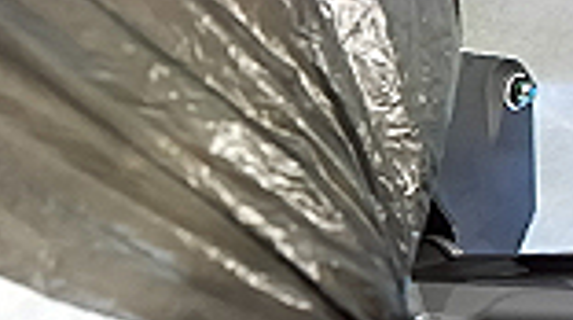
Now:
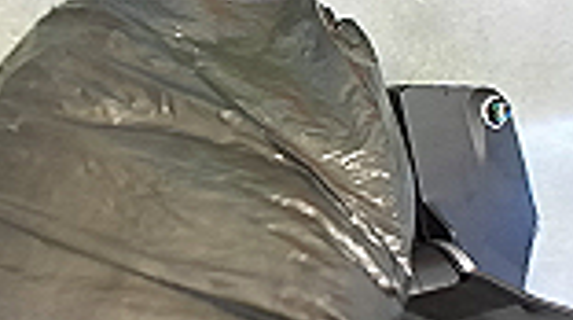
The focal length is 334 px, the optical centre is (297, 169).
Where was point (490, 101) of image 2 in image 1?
[514, 78]
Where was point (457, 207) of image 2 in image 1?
[460, 196]
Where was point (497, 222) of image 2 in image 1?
[496, 213]
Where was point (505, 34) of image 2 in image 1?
out of view
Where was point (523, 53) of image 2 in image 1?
[540, 15]
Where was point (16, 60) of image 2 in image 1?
out of view
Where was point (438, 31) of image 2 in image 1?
out of view
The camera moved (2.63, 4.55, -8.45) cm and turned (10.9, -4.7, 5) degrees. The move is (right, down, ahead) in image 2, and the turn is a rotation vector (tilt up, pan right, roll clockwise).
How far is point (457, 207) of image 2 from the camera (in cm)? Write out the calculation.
Match in image 1: (460, 196)
Lens distortion: small
Corrected for the turn = (460, 196) rotated by (-10.9, 4.7, -5) degrees = (506, 248)
Parallax in x = 506 - 457 = 49 px
Pixels from centre = 506 - 297 = 209 px
Depth = (focal length · move right - pixels from centre · move ahead) / parallax = (334 · 2.63 - 209 · (-8.45)) / 49 = (878.42 - (-1766.05)) / 49 = 2644.47 / 49 = 54.0 cm
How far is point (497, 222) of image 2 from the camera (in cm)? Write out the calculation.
Match in image 1: (496, 213)
Lens distortion: small
Corrected for the turn = (496, 213) rotated by (-10.9, 4.7, -5) degrees = (551, 264)
Parallax in x = 551 - 497 = 54 px
Pixels from centre = 551 - 297 = 254 px
Depth = (focal length · move right - pixels from centre · move ahead) / parallax = (334 · 2.63 - 254 · (-8.45)) / 54 = (878.42 - (-2146.3)) / 54 = 3024.72 / 54 = 56.0 cm
